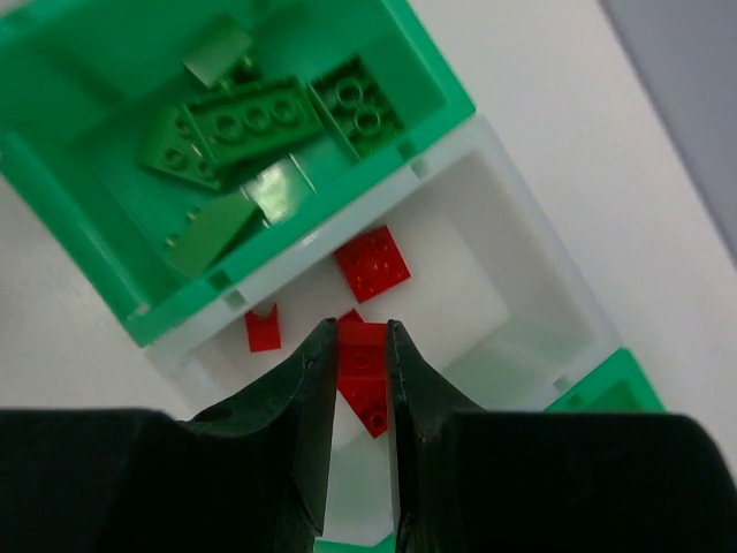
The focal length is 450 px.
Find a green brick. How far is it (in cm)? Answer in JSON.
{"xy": [259, 120], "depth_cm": 22.3}
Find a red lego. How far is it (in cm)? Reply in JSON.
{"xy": [372, 264], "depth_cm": 23.7}
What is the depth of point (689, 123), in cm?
27.4
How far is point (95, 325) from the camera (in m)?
0.236
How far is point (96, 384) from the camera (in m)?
0.237
